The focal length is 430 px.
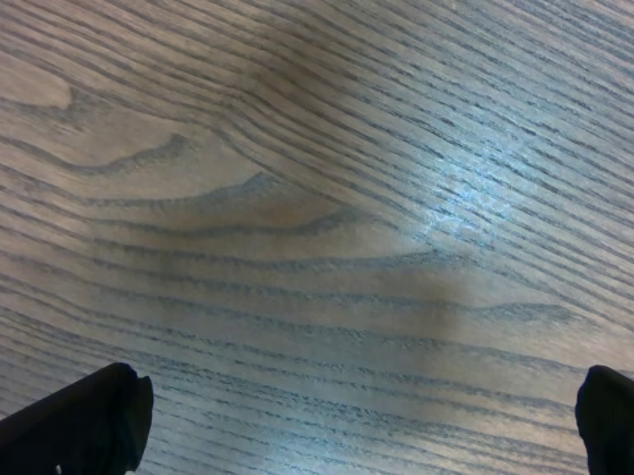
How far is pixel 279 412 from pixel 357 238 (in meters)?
0.071

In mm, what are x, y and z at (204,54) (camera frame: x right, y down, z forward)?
(-37, -60, 143)

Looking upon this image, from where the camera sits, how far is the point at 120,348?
0.161 metres

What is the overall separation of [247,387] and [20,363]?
0.084 meters

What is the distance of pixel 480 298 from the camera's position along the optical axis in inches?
5.82

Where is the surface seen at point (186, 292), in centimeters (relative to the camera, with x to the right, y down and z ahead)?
(-4.6, 1.9, 15.6)

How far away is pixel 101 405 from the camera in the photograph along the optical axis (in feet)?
0.271

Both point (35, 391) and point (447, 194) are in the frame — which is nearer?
point (447, 194)

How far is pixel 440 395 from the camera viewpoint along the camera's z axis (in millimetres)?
154

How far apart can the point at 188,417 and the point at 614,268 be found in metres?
0.164

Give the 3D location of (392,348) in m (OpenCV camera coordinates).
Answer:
(0.028, 0.040, 0.153)

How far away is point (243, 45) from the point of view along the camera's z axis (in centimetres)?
14.2

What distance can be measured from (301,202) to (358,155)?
0.082 feet

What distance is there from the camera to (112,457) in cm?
8.8

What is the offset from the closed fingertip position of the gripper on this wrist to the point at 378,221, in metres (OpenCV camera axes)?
(0.015, -0.040, 0.052)

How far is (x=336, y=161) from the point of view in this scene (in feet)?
0.475

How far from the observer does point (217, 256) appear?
153 mm

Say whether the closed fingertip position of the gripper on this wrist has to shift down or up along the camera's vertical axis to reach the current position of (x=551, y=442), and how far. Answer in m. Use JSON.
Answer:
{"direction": "down", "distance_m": 0.043}

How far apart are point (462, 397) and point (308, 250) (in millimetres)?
79

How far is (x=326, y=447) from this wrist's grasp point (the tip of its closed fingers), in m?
0.080

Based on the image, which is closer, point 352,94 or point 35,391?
point 352,94

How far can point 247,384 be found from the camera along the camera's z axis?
0.522 feet

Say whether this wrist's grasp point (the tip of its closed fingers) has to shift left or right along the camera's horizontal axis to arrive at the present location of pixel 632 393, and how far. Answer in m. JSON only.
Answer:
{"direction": "right", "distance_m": 0.051}

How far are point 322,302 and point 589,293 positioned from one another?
0.311 ft
